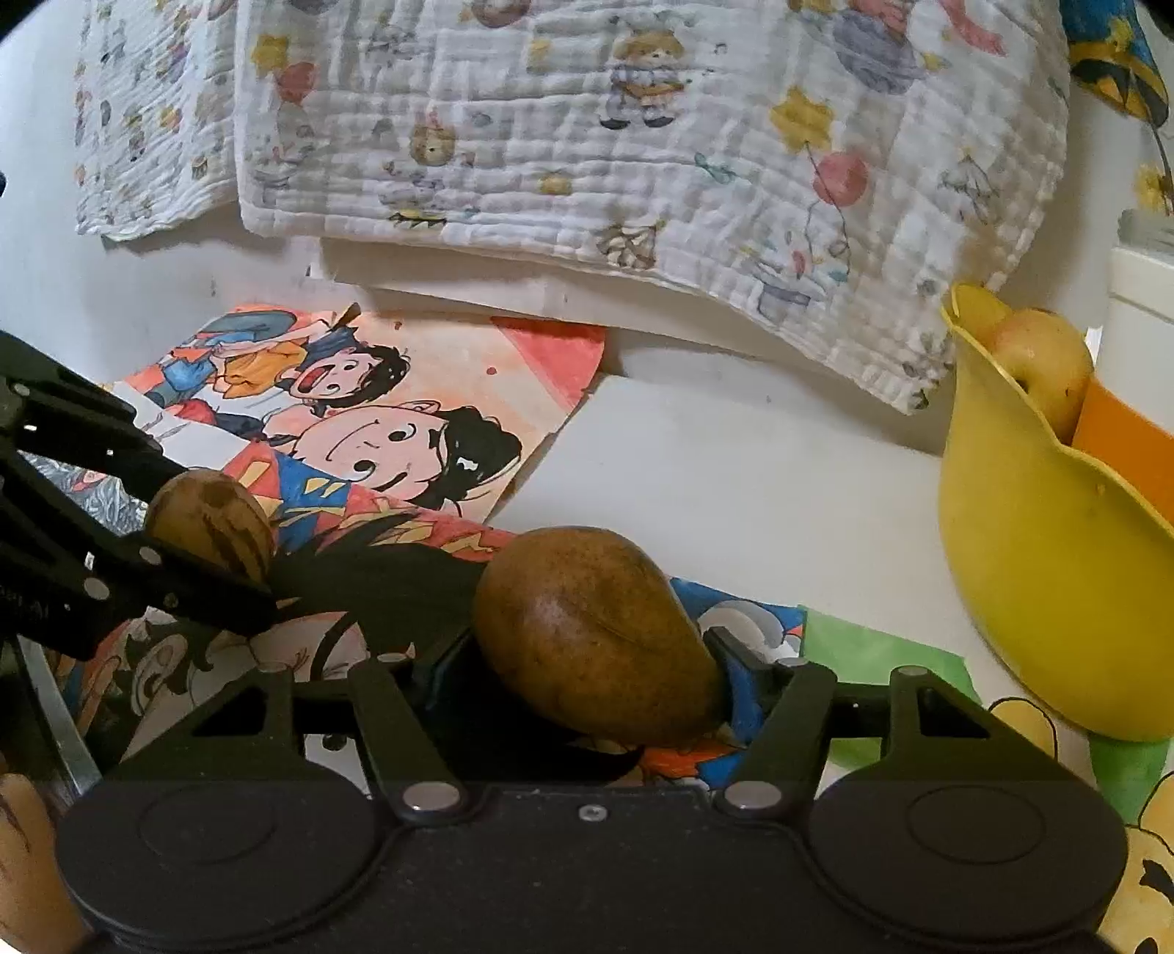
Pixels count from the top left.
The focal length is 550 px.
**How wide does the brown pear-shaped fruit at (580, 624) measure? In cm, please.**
Maybe 4.1 cm.

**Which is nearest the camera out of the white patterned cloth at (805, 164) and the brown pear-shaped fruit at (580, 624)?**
The brown pear-shaped fruit sits closer.

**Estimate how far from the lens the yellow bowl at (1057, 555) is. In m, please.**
Around 0.111 m.

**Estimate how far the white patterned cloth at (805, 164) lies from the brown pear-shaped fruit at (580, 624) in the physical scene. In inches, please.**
Around 8.3 in.

